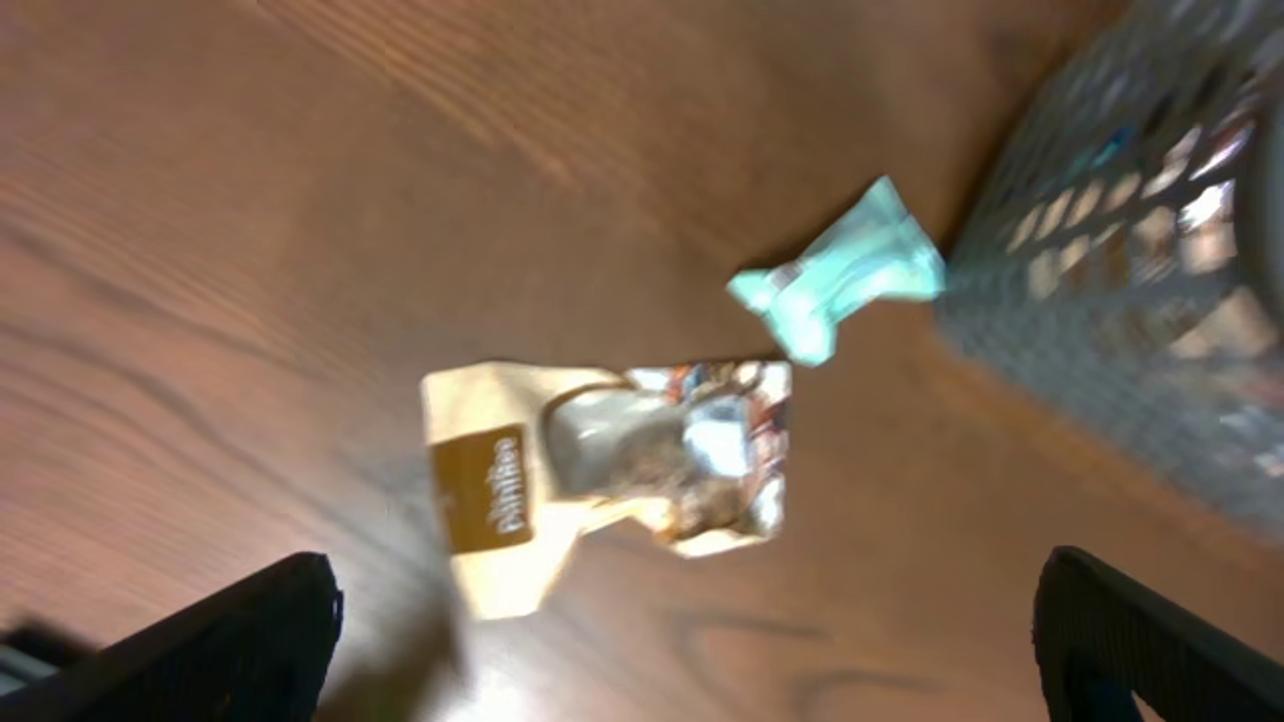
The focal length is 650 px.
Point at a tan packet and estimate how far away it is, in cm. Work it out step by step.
Pixel: (576, 450)
Edge pixels: (438, 497), (783, 455)
Span in the image = sqrt((783 - 438)^2 + (497 - 455)^2) = 348 px
True span ≈ 21.4 cm
Distance from the camera = focal length * true span / span in the image = 650 * 21.4 / 348 = 40.0 cm
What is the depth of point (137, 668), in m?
0.063
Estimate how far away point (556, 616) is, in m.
0.413
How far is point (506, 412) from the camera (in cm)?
39.1
